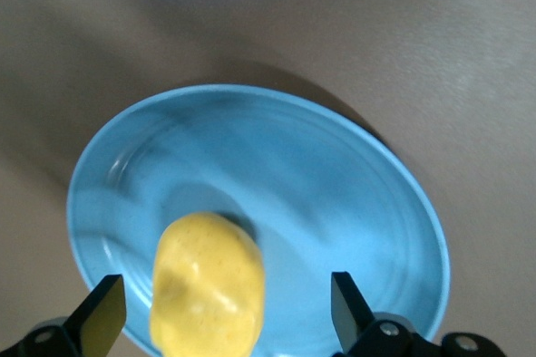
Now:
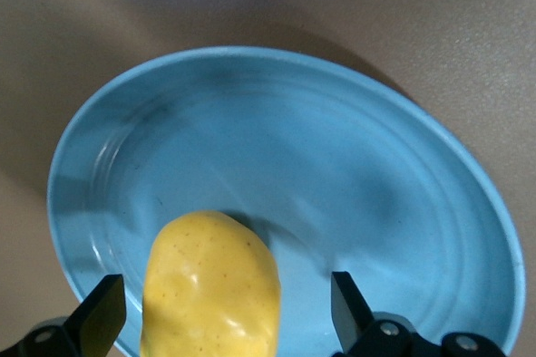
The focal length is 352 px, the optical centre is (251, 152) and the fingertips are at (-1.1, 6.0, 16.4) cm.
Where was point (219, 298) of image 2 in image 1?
[215, 281]
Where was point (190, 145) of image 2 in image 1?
[188, 158]
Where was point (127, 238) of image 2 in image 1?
[134, 237]
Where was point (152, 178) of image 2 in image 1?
[156, 186]
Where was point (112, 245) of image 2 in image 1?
[121, 243]
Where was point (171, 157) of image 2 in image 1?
[172, 168]
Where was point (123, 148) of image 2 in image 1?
[131, 161]
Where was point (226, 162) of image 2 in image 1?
[217, 172]
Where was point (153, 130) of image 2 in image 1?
[156, 146]
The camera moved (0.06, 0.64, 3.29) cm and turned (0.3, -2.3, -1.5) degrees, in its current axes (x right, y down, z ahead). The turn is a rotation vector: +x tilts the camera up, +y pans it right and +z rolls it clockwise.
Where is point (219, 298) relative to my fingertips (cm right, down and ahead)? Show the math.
In image 1: (215, 281)
Lens distortion: small, but the parallax is too slight for a reliable depth
Depth by eye ~ 12.7 cm
Right of the camera = (x - centre x) * depth / focal length = (219 - 251) * 12.7 / 352 = -1.2 cm
Down from the camera = (y - centre y) * depth / focal length = (298 - 152) * 12.7 / 352 = 5.3 cm
From the fingertips = (right, down, depth) - fingertips = (-1.2, 5.3, 12.7) - (-1.1, 6.0, 16.4) = (-0.1, -0.7, -3.7) cm
Is that point where the fingertips would close? maybe
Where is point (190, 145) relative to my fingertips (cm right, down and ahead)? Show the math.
In image 1: (188, 158)
Lens distortion: small
Without the rotation = (188, 158) rotated by (-0.3, 2.3, 1.5) degrees = (202, 158)
Parallax in y = 158 - 145 = 13 px
Pixels from centre = 158 - 152 = 6 px
Depth = (focal length * move down - pixels from centre * move ahead) / parallax = (352 * 0.64 - 6 * 3.29) / 13 = (225.28 - 19.74) / 13 = 205.54 / 13 = 15.8 cm
Right of the camera = (x - centre x) * depth / focal length = (190 - 251) * 15.8 / 352 = -2.7 cm
Down from the camera = (y - centre y) * depth / focal length = (145 - 152) * 15.8 / 352 = -0.3 cm
From the fingertips = (right, down, depth) - fingertips = (-2.7, -0.3, 15.8) - (-1.1, 6.0, 16.4) = (-1.6, -6.3, -0.6) cm
Is that point where the fingertips would close? no
